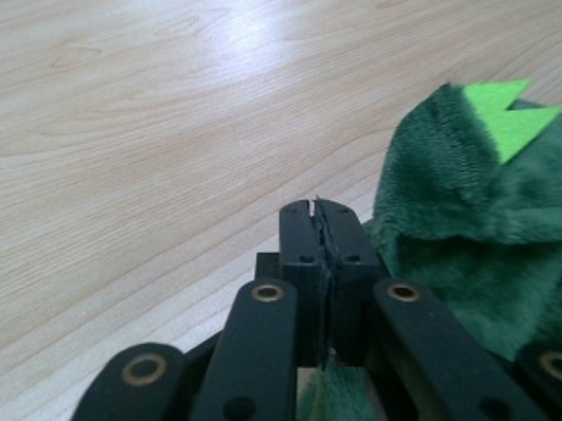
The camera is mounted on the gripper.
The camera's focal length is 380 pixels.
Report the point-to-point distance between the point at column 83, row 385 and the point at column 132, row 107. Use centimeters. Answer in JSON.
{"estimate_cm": 15.2}
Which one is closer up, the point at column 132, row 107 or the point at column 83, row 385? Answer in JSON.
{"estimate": "point at column 83, row 385"}
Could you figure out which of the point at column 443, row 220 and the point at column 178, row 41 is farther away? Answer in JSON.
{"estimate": "point at column 178, row 41"}
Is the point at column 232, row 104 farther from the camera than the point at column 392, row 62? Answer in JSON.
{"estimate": false}
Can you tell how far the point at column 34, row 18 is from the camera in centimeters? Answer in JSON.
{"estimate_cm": 25.7}
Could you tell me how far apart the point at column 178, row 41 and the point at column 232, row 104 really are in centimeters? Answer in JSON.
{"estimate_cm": 6.9}
